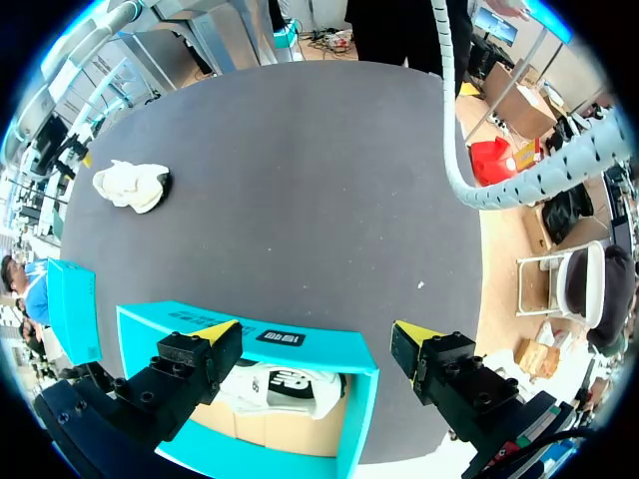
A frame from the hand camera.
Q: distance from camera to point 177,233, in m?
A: 0.36 m
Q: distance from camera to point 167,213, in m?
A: 0.37 m
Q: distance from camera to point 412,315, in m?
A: 0.31 m
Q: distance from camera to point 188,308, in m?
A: 0.31 m
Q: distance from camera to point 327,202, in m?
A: 0.35 m
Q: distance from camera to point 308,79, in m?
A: 0.40 m
